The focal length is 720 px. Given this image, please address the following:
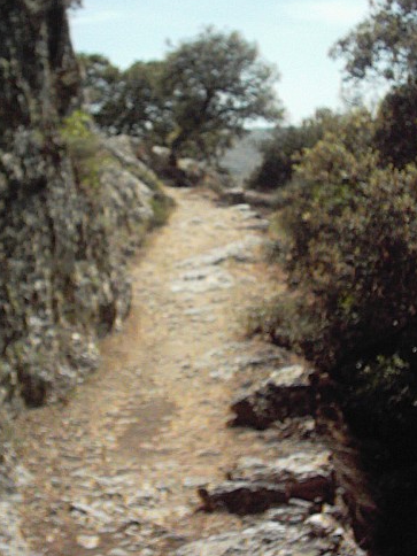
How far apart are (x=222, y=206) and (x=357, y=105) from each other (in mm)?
10204

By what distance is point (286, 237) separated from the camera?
1360cm

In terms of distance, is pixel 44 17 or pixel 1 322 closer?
pixel 1 322

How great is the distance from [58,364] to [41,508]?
249 centimetres

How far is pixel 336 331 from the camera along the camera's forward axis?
9.31 meters

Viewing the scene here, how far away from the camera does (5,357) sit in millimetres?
7558

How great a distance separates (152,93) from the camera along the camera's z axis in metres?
32.3

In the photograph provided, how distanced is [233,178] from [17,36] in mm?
21461

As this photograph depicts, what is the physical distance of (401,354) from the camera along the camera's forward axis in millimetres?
8181

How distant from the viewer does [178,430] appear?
26.7 feet

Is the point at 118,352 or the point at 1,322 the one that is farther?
the point at 118,352

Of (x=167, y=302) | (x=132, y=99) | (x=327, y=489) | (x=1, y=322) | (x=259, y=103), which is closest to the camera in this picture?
(x=327, y=489)

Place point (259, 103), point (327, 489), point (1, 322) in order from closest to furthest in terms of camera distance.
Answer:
point (327, 489) < point (1, 322) < point (259, 103)

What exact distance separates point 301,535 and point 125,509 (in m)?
1.81

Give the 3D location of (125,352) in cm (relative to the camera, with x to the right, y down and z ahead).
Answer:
(-119, 106, 1025)

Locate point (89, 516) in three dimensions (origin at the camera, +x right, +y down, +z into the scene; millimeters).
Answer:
(-1066, 2126, 6364)

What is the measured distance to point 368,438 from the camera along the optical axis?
807 cm

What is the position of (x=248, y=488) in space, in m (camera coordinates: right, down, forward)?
(0.35, 1.85, 6.32)

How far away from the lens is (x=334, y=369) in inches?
360

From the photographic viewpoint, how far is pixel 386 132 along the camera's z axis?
1045cm

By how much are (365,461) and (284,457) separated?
119cm

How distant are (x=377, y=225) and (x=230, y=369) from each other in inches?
111

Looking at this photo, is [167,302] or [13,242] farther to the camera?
[167,302]
